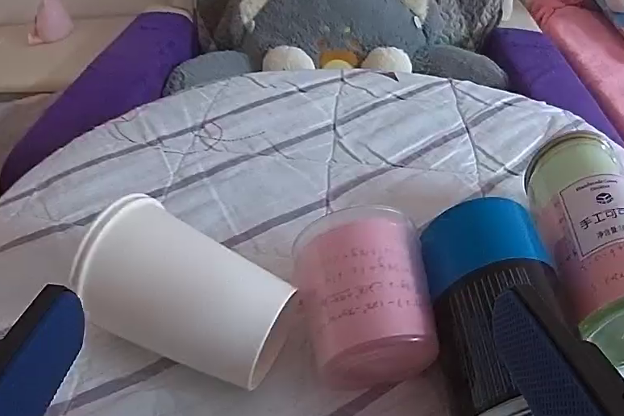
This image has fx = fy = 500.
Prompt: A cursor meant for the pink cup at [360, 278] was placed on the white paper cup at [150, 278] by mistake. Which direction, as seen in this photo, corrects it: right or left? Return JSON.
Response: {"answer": "right"}

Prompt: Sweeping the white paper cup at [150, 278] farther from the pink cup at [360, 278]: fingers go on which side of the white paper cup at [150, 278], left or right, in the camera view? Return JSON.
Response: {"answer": "right"}

